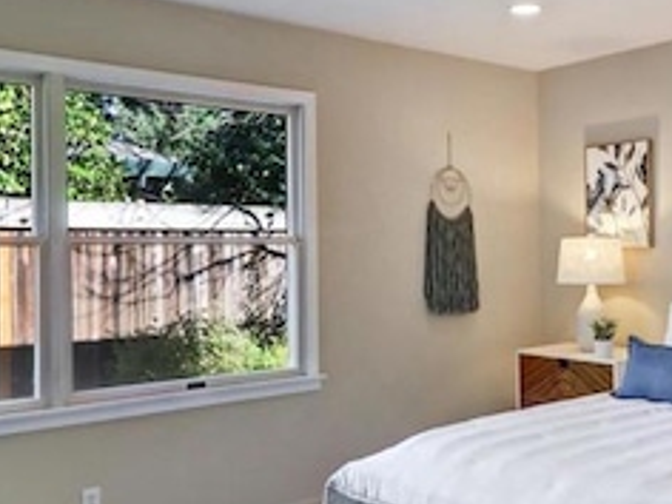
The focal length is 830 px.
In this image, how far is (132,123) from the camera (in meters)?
4.17

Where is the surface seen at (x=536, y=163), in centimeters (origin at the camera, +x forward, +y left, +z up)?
(539, -134, 58)

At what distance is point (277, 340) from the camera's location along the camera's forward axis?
456cm

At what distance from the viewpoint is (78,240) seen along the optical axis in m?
3.99

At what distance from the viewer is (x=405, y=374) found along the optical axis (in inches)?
190

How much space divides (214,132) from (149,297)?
2.90ft

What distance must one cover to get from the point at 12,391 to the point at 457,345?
2.38 metres

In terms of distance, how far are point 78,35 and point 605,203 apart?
2967 millimetres

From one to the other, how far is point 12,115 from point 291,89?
130cm

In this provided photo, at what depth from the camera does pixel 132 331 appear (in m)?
4.15

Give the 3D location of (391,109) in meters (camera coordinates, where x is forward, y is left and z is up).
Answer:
(4.80, -0.34, 0.81)

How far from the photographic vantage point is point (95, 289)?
13.3 feet

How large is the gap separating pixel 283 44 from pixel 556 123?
6.16 ft

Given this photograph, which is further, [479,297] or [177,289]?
[479,297]

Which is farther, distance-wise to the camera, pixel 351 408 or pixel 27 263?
pixel 351 408

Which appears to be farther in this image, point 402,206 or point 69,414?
point 402,206

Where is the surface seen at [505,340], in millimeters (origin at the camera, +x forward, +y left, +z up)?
(5230, -1100, -569)

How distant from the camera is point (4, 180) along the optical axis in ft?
12.8

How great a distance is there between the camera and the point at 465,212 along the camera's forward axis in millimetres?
5031

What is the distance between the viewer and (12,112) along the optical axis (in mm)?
3903

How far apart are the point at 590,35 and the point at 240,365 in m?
2.59
